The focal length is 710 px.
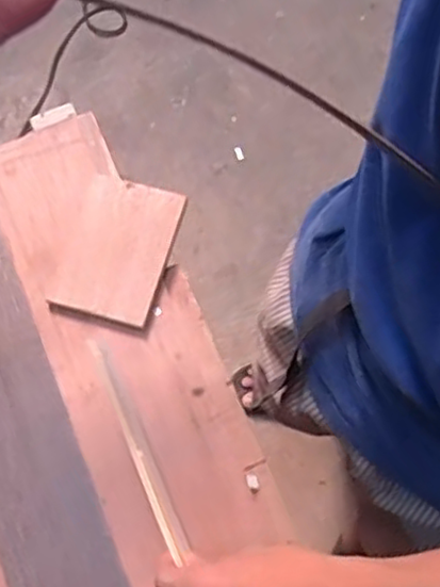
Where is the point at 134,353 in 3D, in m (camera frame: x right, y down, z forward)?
(-0.072, 0.051, 0.604)

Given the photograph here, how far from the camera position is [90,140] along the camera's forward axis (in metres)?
0.690

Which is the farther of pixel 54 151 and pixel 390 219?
pixel 54 151

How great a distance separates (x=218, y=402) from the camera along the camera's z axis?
1.958 feet

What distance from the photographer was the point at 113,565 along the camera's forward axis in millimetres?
555

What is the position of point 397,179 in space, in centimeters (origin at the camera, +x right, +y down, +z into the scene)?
(9.9, -6.3, 39.7)

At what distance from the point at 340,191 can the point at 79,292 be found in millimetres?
247

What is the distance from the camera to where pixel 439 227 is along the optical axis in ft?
1.243

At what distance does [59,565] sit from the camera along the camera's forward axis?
55.2cm

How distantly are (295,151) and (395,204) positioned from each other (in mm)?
1323

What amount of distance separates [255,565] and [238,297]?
110.7cm

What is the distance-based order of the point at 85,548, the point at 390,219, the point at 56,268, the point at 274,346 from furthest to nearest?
the point at 274,346 > the point at 56,268 > the point at 85,548 > the point at 390,219

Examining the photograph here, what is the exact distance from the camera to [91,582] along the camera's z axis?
549 mm

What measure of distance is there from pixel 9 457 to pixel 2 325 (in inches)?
4.51

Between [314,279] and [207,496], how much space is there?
19.7 centimetres

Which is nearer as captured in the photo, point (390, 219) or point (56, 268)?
point (390, 219)

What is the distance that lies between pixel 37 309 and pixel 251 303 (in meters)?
0.931

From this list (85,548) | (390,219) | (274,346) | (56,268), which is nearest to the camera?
(390,219)

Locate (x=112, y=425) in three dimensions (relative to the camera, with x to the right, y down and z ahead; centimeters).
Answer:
(-9.0, 11.0, 59.5)

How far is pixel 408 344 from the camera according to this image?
0.452 m

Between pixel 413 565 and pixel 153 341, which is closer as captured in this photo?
pixel 413 565

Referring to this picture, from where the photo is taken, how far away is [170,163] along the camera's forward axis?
1698mm

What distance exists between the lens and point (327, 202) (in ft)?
2.100
